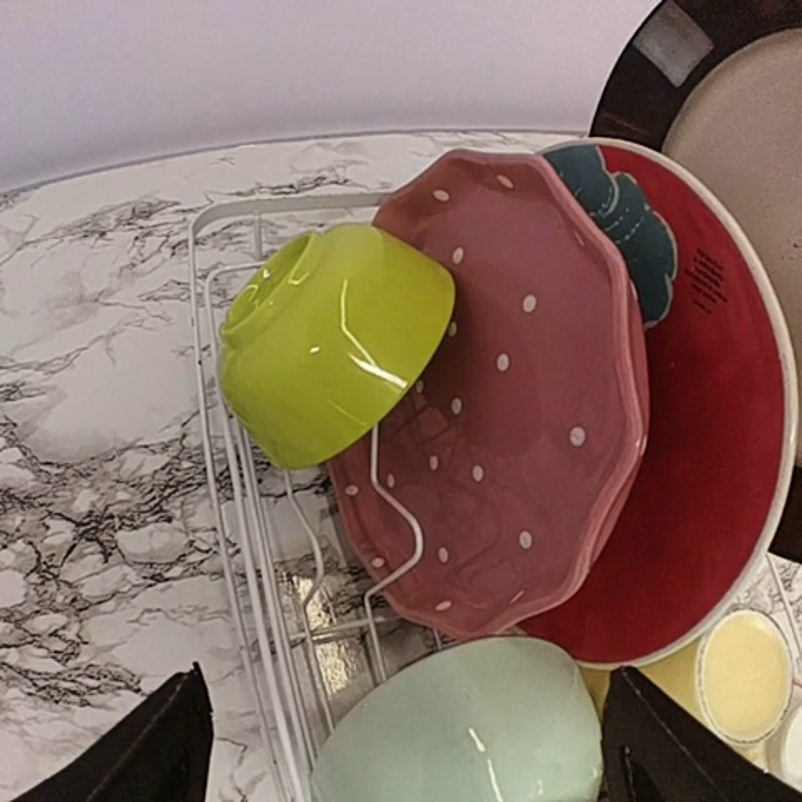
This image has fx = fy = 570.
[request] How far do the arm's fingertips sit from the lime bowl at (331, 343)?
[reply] 13.0 centimetres
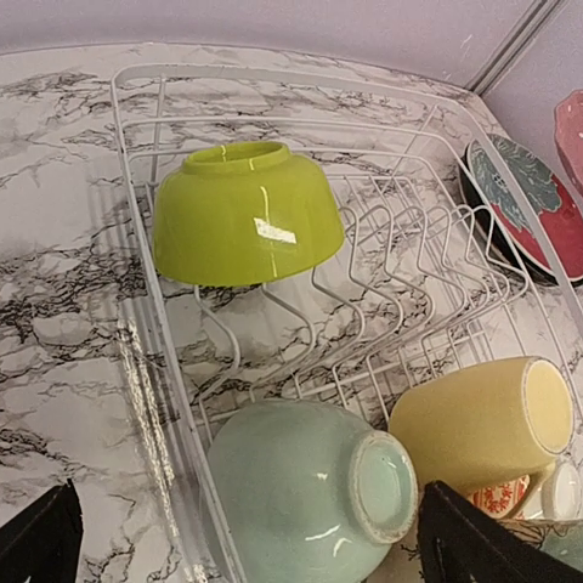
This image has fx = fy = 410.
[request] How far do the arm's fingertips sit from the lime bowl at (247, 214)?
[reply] 13.2 centimetres
